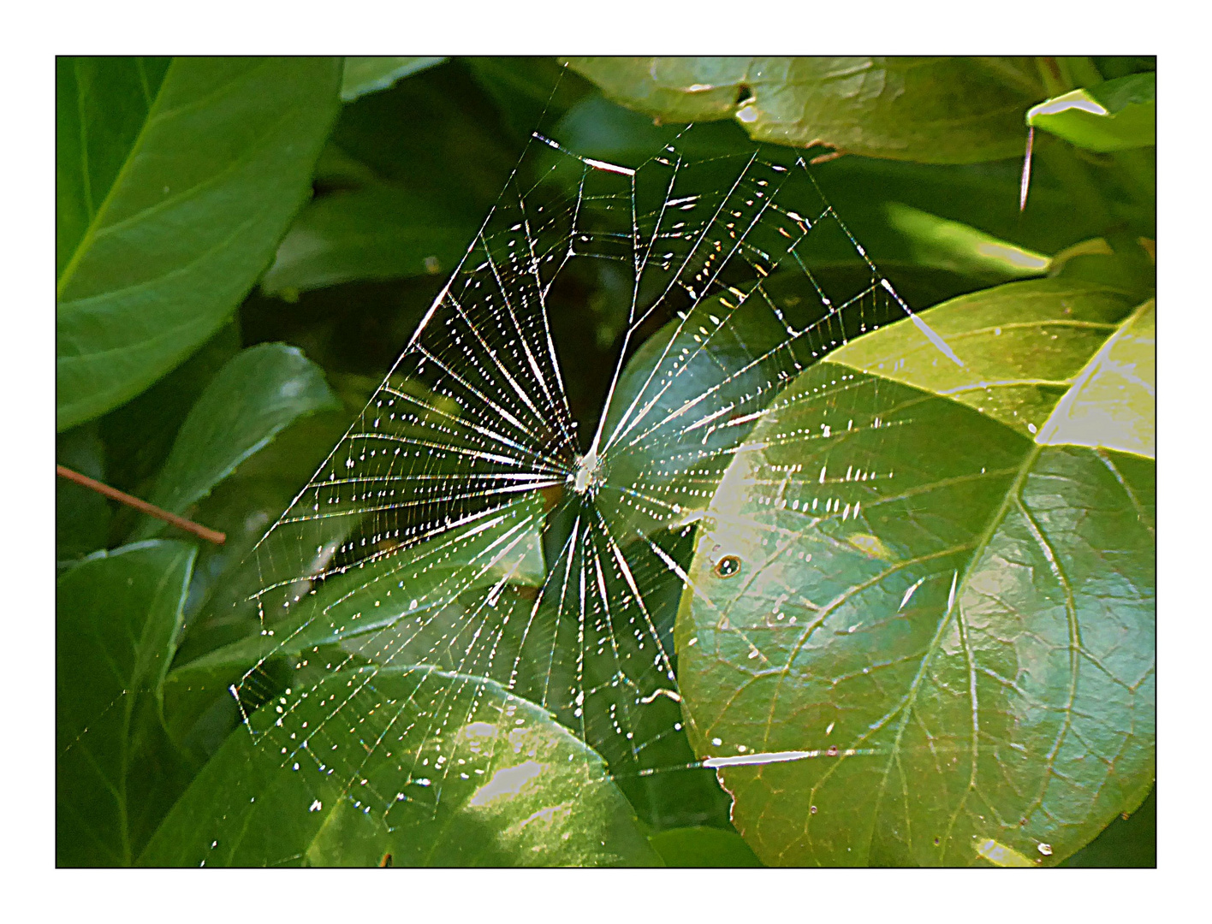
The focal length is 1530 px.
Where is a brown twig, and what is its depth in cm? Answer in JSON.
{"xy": [142, 505], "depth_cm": 32.4}
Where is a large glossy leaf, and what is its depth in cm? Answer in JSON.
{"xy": [927, 600], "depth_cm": 26.3}
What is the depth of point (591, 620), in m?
0.303
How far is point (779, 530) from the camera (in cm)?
27.6
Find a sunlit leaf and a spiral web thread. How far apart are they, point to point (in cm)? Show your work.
Sunlit leaf: pixel (840, 101), depth ~ 29.0 cm
Spiral web thread: pixel (538, 494), depth ~ 30.5 cm
Offset in the image plane ~ 9.4 cm
Depth offset = 30.5 - 29.0 = 1.5 cm
Straight-line distance = sqrt(offset in the image plane**2 + depth offset**2) = sqrt(9.4**2 + 1.5**2) = 9.5 cm
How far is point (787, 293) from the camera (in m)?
0.303
